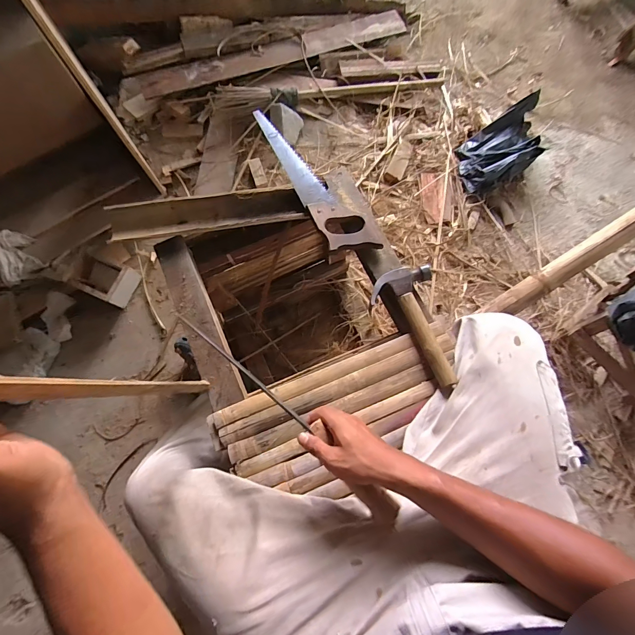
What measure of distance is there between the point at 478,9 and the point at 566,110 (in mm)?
655

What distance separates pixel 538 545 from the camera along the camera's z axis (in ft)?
1.082

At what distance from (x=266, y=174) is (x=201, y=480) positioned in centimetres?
102.3

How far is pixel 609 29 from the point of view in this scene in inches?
55.80

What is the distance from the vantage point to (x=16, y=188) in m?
1.100

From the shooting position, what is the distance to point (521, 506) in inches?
14.24

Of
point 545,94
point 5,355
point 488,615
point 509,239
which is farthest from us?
point 545,94

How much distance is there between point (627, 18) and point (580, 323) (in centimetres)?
131.7

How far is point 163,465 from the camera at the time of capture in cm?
54.2

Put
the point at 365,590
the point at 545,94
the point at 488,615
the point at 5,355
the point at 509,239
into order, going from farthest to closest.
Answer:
the point at 545,94 → the point at 509,239 → the point at 5,355 → the point at 365,590 → the point at 488,615

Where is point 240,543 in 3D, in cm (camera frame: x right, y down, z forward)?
(-10.1, 29.6, 44.5)

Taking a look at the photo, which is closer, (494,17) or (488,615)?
(488,615)

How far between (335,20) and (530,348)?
146.6 cm

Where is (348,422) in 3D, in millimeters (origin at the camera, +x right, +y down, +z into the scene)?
(39, 132, 428)

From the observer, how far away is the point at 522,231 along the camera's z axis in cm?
121.3

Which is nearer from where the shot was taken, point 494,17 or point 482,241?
point 482,241

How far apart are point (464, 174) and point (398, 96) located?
0.415 meters

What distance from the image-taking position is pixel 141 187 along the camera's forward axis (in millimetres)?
1175

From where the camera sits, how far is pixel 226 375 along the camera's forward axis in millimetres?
586

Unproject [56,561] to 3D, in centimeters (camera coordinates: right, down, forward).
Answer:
(-18.1, 17.0, 23.6)

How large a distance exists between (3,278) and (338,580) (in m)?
1.285

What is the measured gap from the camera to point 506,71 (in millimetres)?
1407

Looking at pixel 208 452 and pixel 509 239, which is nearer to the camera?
pixel 208 452
